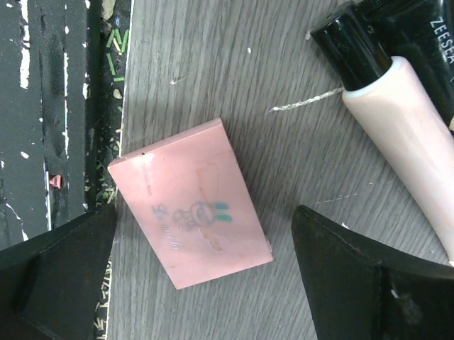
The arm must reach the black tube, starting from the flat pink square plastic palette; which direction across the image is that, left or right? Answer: Right.
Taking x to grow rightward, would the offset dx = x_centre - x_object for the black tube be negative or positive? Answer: Negative.
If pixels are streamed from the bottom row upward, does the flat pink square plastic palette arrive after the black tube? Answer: No.
